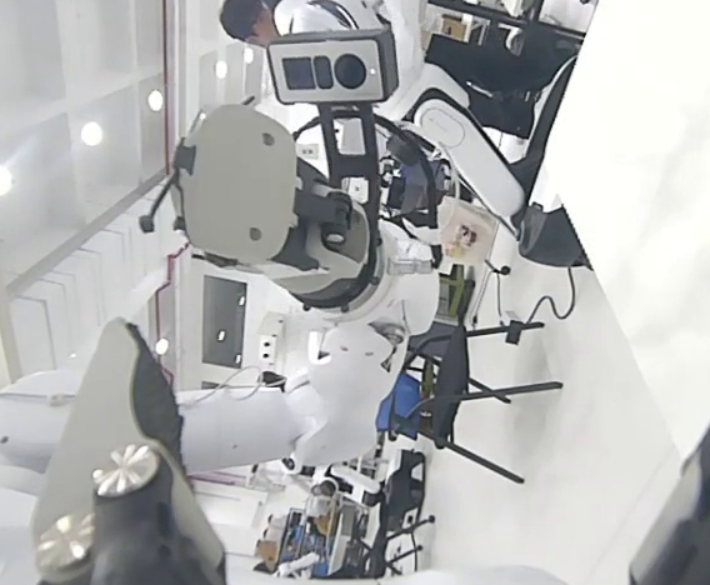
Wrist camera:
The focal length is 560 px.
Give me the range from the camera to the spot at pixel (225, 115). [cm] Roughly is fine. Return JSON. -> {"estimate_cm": 22}
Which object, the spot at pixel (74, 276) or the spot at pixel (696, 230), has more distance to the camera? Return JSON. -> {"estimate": "spot at pixel (74, 276)"}
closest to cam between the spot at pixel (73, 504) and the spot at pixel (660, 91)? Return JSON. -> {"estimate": "spot at pixel (73, 504)"}
